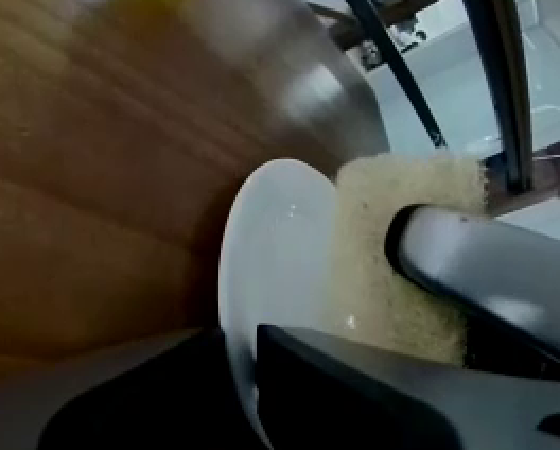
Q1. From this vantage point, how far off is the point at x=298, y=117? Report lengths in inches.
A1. 8.9

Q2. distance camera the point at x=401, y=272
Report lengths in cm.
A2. 10.3

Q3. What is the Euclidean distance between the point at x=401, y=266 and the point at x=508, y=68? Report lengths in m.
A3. 0.702

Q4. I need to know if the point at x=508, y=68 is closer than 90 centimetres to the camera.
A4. yep

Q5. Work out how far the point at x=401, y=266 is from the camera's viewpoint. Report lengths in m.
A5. 0.100

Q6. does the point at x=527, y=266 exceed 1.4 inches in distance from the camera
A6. yep

